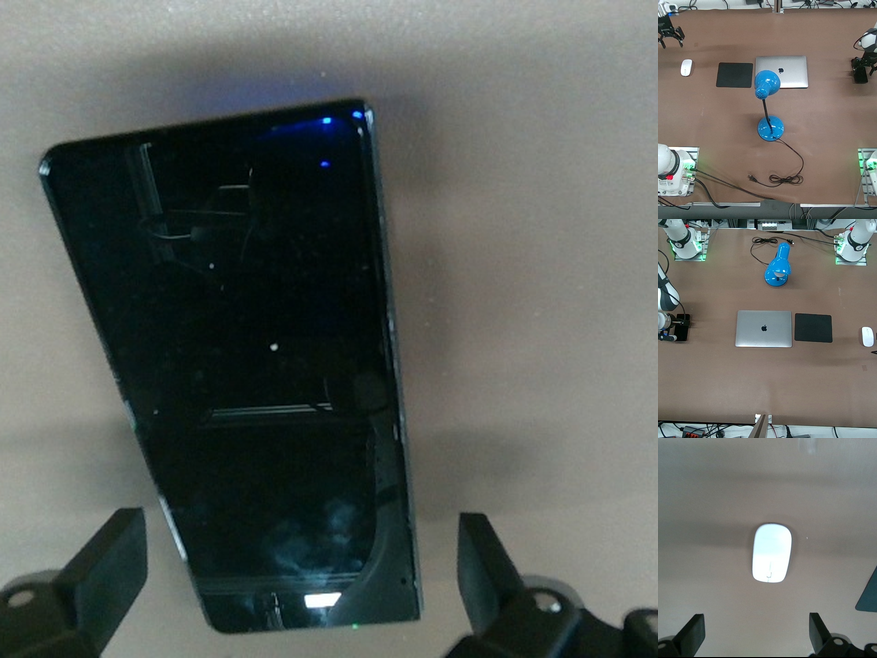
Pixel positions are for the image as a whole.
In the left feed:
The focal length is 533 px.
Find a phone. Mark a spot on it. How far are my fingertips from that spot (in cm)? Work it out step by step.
Where the fingertips would meet: at (307, 523), depth: about 16.4 cm
Phone: at (255, 383), depth: about 12.6 cm
Forward = object depth - fingertip depth = 12.6 - 16.4 = -3.8 cm
Right of the fingertips: about -1.0 cm
Down from the fingertips: about -4.7 cm
Total distance = sqrt(forward^2 + right^2 + down^2) = sqrt((-3.8)^2 + (-1.0)^2 + (-4.7)^2) = 6.1 cm
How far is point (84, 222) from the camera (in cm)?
10.9
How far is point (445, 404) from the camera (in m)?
0.153
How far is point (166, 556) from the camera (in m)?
0.179
